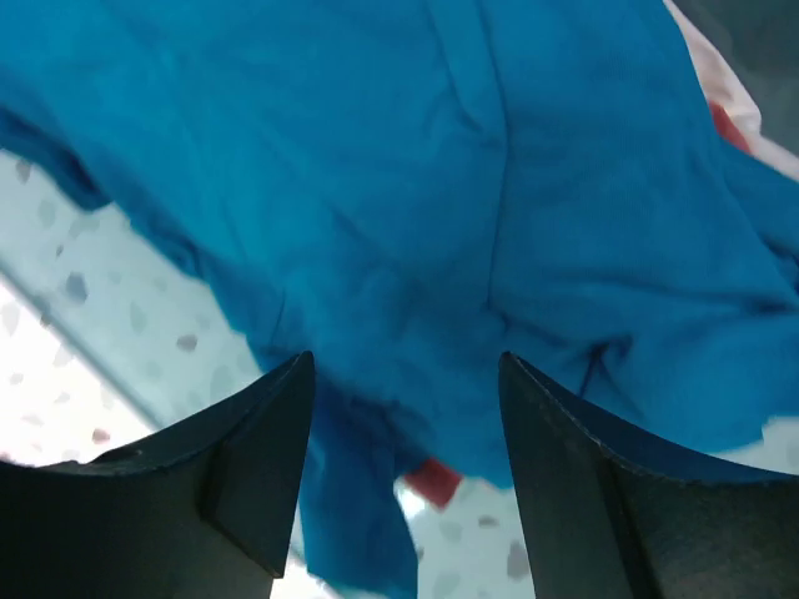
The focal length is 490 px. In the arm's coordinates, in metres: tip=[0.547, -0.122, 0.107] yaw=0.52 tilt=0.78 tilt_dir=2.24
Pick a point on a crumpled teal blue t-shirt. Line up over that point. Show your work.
Crumpled teal blue t-shirt: pixel (475, 212)
Going straight down, the gripper lands at: (416, 348)
Offset right in the picture ~ 0.020 m
Offset up in the picture ~ 0.047 m
Picture right, in the arm's axes = (cos(yaw), sin(yaw)) = (cos(0.52), sin(0.52)) = (0.868, 0.497)
Picture up, in the arm's axes = (-sin(yaw), cos(yaw)) = (-0.497, 0.868)
Move = offset right * picture right + offset up * picture up = 0.020 * (0.868, 0.497) + 0.047 * (-0.497, 0.868) = (-0.006, 0.051) m
Goal = tip + move = (0.547, -0.122) + (-0.006, 0.051) = (0.541, -0.071) m
Distance to move = sqrt((-0.006)**2 + 0.051**2) = 0.051 m
Already lined up (within 0.02 m)? 0.051 >= 0.02, so no
